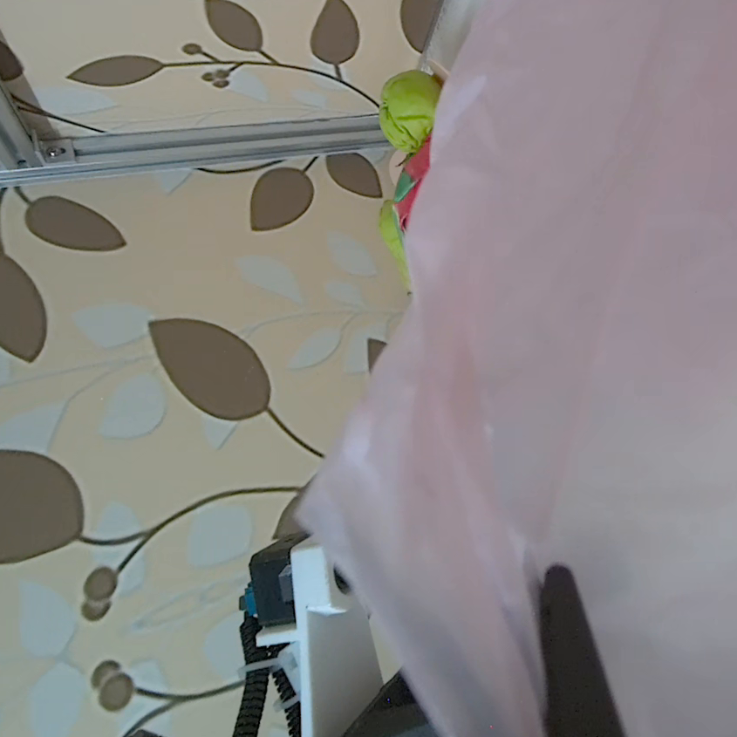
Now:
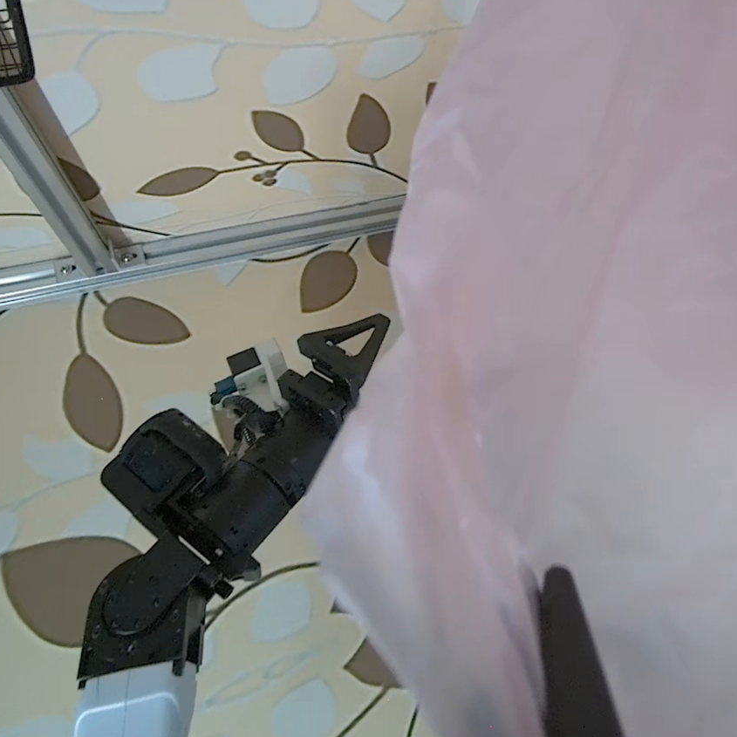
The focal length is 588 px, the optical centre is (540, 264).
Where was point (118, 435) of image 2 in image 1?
[40, 345]
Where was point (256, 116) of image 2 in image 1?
[210, 4]
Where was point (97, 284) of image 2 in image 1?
[17, 179]
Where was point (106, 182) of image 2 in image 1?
[31, 61]
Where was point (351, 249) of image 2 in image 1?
[307, 167]
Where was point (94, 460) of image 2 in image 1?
[13, 369]
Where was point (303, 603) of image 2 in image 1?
[243, 529]
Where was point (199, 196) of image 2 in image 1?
[139, 90]
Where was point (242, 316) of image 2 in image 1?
[185, 229]
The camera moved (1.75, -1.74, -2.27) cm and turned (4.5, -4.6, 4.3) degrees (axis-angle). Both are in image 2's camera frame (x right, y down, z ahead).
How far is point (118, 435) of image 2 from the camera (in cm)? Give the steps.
Match in image 1: (40, 345)
Lens distortion: small, but non-square pixels can throw off triangulation
Estimated depth ≈ 66.1 cm
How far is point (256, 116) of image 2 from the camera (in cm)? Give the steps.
Match in image 1: (210, 4)
Lens distortion: small, but non-square pixels can throw off triangulation
Estimated depth ≈ 61.7 cm
